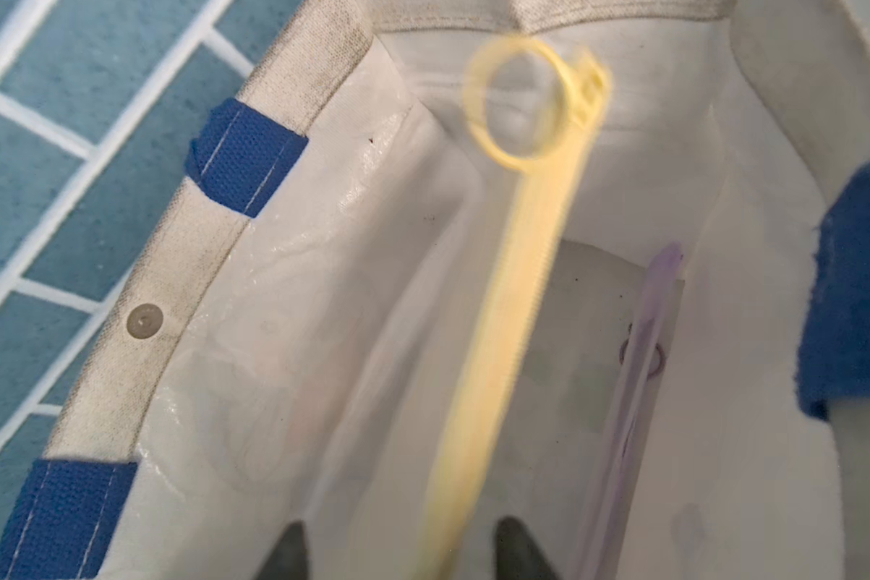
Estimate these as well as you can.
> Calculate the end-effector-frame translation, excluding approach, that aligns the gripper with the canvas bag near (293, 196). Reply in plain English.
4.5 centimeters left and 1.4 centimeters up, then it's aligned.
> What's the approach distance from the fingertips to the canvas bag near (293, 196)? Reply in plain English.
The canvas bag near (293, 196) is 12.5 centimeters ahead.
